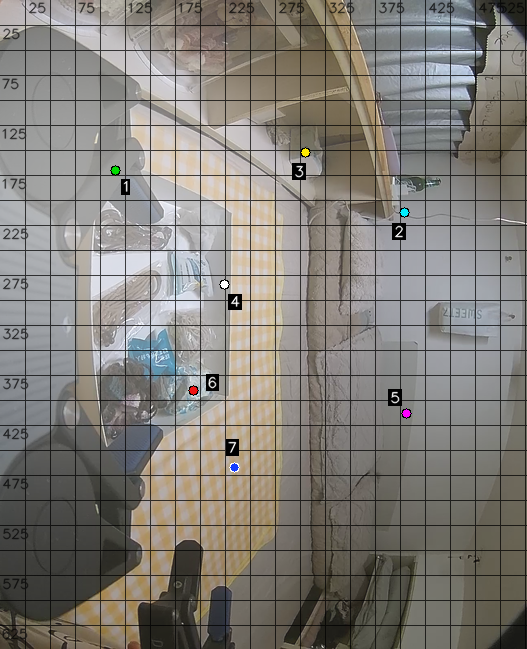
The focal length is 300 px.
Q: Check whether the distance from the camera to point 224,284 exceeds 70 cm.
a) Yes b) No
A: b
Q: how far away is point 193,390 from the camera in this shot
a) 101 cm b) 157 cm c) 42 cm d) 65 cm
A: c
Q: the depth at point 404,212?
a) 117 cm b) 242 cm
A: a
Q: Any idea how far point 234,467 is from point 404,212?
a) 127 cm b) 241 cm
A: a
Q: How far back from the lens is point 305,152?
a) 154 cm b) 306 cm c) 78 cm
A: c
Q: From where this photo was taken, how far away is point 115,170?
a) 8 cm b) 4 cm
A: a
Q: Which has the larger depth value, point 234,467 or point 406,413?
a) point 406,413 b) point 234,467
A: a
